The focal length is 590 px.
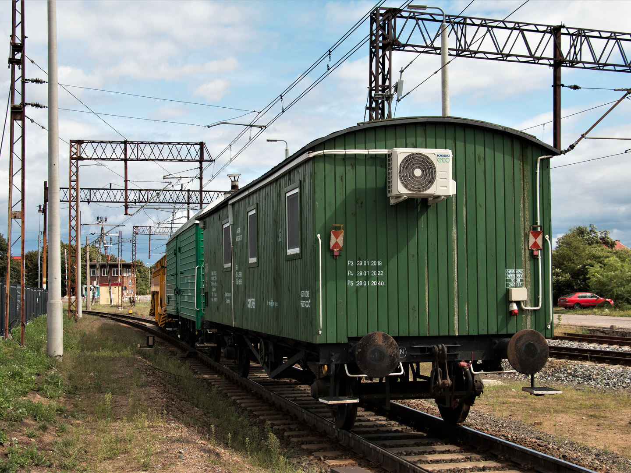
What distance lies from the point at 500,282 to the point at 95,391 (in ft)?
23.6

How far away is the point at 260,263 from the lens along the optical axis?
30.6 feet

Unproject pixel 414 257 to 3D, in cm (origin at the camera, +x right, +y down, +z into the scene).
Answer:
(118, 25, 700)

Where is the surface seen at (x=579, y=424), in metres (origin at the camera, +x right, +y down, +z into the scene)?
(3.66, 2.60, 8.17)

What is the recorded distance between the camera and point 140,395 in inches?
388

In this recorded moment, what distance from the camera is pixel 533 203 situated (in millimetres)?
7377

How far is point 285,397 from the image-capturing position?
33.6ft

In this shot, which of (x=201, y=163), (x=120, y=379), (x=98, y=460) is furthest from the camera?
(x=201, y=163)

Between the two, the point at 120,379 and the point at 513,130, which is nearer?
the point at 513,130

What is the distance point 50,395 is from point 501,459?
6.77m

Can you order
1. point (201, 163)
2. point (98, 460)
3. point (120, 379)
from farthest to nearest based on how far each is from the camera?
1. point (201, 163)
2. point (120, 379)
3. point (98, 460)

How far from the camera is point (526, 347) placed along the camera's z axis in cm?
675

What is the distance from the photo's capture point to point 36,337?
16.0m

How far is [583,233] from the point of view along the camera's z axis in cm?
6231

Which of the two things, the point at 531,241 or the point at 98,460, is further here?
the point at 531,241

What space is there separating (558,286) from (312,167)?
45975 mm

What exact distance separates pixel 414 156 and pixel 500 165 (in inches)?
54.0

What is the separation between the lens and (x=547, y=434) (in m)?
7.52

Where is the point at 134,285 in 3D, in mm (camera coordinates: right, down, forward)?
(-23631, 6444, 76191)

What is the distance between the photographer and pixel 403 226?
6.97 metres

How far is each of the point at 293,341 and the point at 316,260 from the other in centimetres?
189

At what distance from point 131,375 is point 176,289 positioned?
276 inches

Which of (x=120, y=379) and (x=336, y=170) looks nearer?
(x=336, y=170)
